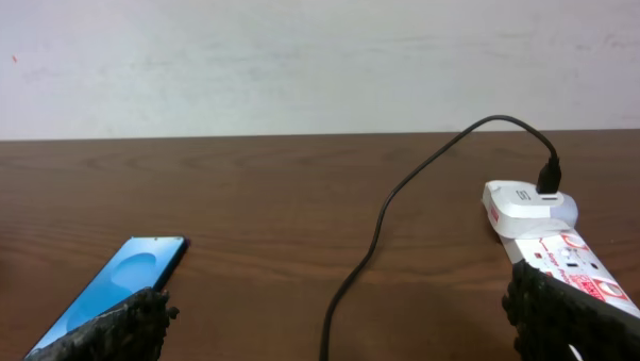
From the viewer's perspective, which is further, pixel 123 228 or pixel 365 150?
pixel 365 150

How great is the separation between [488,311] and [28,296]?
428mm

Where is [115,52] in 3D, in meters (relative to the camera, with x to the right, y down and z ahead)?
(-0.364, -0.227, 0.613)

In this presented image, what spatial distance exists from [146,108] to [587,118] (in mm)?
766

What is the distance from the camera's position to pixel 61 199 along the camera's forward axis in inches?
19.58

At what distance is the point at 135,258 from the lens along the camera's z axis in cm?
36.0

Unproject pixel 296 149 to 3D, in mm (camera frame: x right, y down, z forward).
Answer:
(-40, -51, 575)

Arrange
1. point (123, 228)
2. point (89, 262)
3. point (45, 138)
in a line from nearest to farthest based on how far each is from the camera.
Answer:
point (89, 262) < point (123, 228) < point (45, 138)

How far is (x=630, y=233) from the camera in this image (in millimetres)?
342

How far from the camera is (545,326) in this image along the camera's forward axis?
0.253 feet

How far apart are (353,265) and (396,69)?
0.35 m

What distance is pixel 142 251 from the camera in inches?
14.45

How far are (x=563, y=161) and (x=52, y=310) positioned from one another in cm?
62.6

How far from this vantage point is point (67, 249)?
39.5 centimetres

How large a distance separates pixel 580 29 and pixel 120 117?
2.596 feet

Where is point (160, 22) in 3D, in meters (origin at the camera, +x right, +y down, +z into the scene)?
(-0.266, -0.262, 0.573)

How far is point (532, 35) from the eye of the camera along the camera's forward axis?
49.4 cm

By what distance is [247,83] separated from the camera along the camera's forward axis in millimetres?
600

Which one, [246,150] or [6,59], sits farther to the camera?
[6,59]

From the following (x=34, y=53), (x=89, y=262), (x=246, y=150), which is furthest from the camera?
(x=34, y=53)

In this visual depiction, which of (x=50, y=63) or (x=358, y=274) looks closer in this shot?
(x=358, y=274)

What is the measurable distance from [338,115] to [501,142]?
26.7cm

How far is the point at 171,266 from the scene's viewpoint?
0.35 metres
